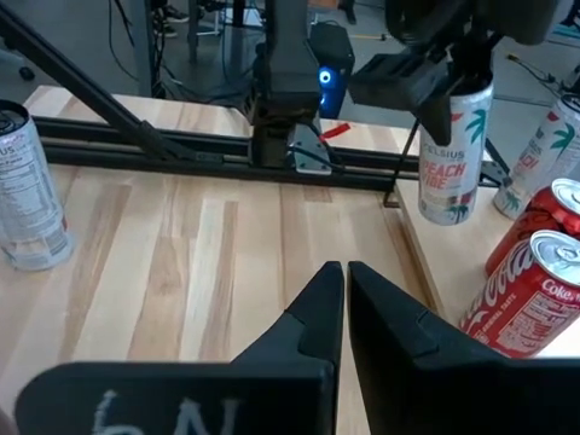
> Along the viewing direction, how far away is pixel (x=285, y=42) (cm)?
43.8 centimeters
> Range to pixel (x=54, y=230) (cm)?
37.8 centimeters
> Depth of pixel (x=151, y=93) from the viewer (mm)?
1549 millimeters
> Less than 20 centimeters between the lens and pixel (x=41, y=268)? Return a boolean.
false
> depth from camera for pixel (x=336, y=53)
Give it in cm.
180.5 centimeters
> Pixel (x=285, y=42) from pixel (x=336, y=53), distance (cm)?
149.7 centimeters
